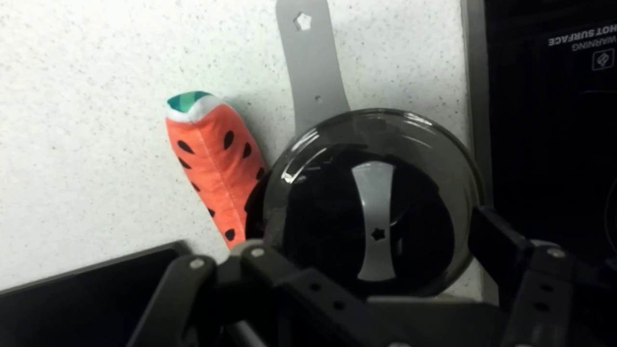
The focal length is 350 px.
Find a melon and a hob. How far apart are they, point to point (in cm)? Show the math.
Melon: pixel (215, 166), depth ≈ 20.5 cm
Hob: pixel (545, 140), depth ≈ 22.5 cm
Offset in the image plane ≈ 20.5 cm
Depth offset = 22.5 - 20.5 = 2.0 cm
Distance = √(offset in the image plane² + depth offset²) = √(20.5² + 2.0²) = 20.6 cm
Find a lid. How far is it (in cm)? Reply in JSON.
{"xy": [375, 206], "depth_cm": 16.0}
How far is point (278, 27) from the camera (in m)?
0.218
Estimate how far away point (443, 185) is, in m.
0.161
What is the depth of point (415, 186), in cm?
15.9
